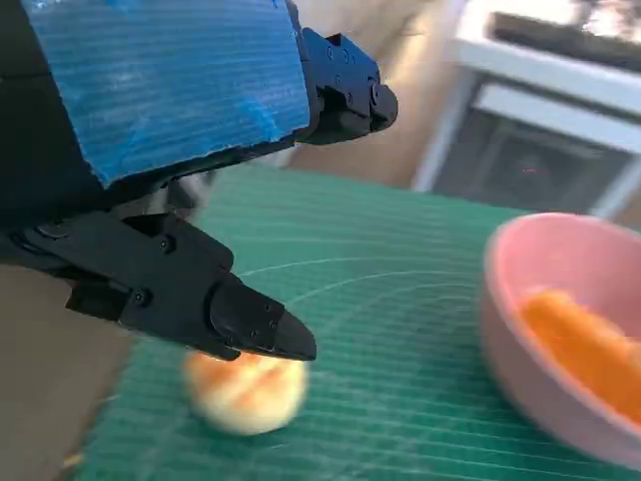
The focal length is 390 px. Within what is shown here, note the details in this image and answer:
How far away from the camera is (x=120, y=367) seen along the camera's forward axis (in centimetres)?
27.4

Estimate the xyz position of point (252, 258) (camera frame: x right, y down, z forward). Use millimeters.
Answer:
(-62, 14, 369)

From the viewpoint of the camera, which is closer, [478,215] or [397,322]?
[397,322]

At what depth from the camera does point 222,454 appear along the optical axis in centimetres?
24.5

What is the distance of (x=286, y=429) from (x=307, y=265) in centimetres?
15.4

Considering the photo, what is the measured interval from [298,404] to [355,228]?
8.03 inches

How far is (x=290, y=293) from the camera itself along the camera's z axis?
347 mm

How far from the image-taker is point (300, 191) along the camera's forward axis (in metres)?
0.456

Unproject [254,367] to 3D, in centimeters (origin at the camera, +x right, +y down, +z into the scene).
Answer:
(-3.9, 7.5, 23.7)

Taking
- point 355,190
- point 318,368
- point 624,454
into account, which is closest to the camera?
point 624,454

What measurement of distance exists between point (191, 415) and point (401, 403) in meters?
0.149

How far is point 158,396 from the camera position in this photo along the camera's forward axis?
0.867ft

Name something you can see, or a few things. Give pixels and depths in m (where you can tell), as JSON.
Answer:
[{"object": "loaf", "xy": [586, 346]}, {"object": "bun", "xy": [245, 388], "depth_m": 0.233}, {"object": "bowl", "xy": [509, 346], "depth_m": 0.254}]

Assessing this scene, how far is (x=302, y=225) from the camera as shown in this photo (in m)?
0.414

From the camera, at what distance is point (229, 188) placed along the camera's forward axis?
436 mm

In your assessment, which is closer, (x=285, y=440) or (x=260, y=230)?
(x=285, y=440)

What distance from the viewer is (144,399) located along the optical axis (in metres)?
0.262

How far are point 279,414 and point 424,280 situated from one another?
0.208m
